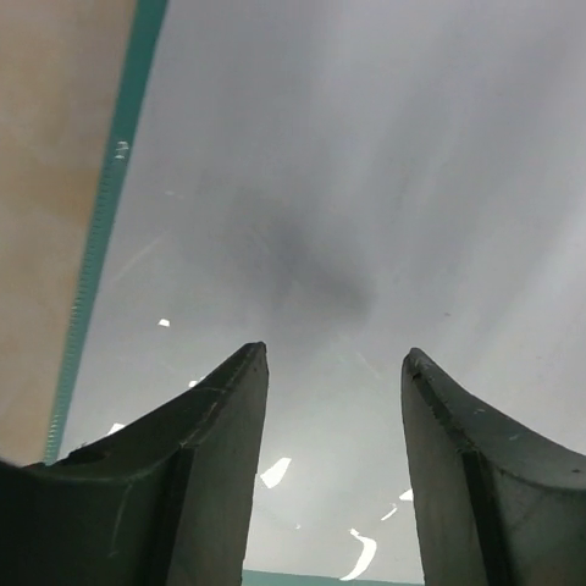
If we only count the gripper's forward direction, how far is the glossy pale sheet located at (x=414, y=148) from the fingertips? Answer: 0.048 meters
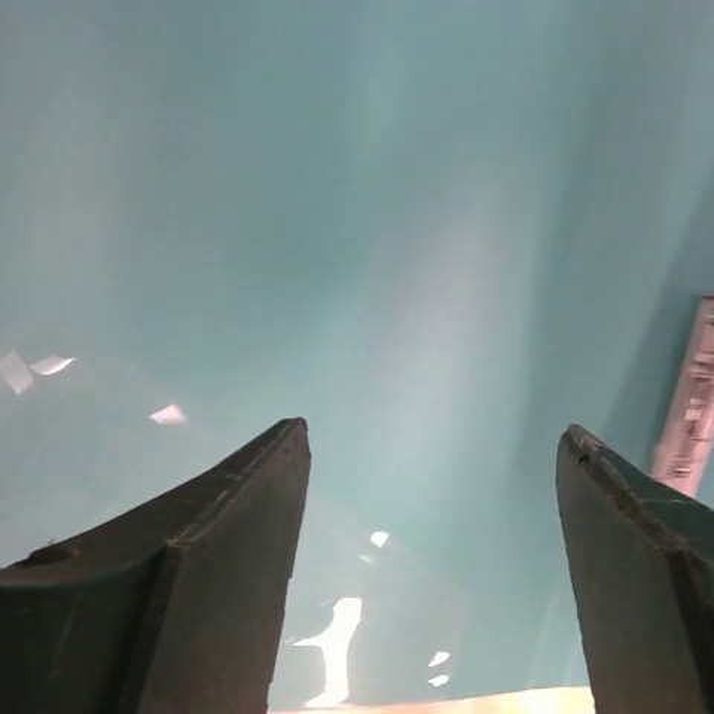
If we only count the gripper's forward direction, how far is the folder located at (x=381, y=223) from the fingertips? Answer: 0.095 meters
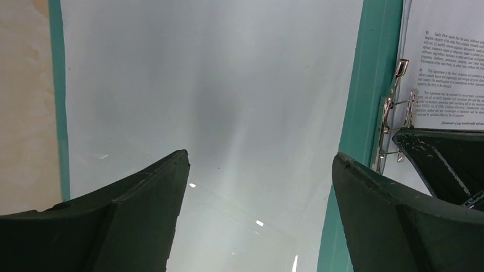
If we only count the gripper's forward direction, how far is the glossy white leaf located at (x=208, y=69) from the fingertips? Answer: 0.079 meters
